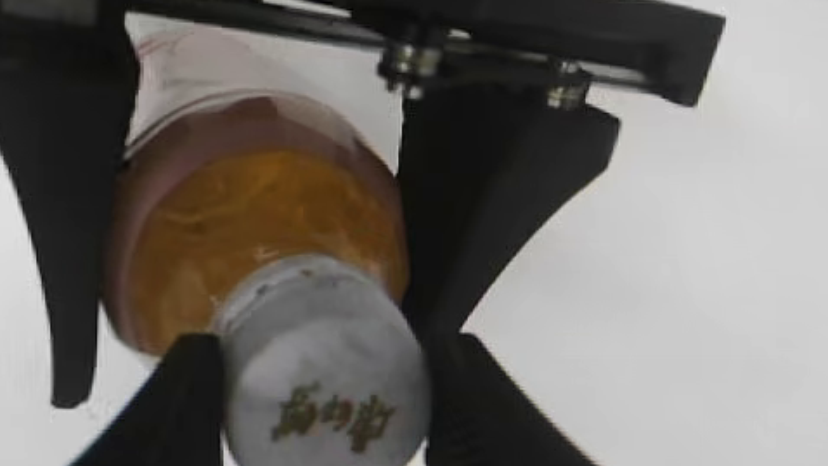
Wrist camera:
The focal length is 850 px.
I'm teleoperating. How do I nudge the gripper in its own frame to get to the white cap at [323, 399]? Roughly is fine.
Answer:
0.00 m to the left, then 0.01 m up, then 0.01 m back
